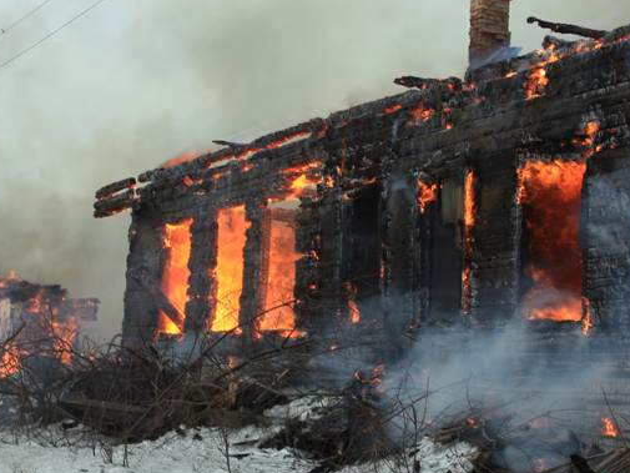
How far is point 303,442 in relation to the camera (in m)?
14.7

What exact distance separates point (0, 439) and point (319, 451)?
17.2 ft

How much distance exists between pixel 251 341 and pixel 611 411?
8961 millimetres

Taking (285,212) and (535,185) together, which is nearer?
(535,185)

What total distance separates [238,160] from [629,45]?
10.6 metres

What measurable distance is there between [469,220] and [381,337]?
2.75 metres

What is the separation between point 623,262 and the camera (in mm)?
13601

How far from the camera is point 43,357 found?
57.5ft

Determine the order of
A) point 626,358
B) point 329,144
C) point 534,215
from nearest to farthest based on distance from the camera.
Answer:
point 626,358, point 534,215, point 329,144

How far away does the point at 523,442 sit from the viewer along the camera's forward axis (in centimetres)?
1351

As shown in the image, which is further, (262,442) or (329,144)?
(329,144)

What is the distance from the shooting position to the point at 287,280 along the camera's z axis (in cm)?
2298

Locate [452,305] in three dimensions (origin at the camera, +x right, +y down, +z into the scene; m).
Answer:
(2.16, 1.07, 16.93)

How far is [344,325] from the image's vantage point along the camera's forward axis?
19004 mm

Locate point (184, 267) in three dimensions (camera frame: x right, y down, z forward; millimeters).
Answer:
(-3034, 711, 25231)

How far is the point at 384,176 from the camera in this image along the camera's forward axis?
1846cm

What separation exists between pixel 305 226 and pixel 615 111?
7.66 meters

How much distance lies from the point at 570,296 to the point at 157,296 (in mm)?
12545

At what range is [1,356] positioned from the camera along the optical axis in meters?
18.1

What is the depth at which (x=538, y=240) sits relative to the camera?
1576 cm

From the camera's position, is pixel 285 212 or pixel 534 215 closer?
pixel 534 215

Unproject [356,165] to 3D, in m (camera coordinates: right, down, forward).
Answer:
(0.74, -1.28, 19.22)

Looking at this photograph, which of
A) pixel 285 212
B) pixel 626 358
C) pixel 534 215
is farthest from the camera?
pixel 285 212
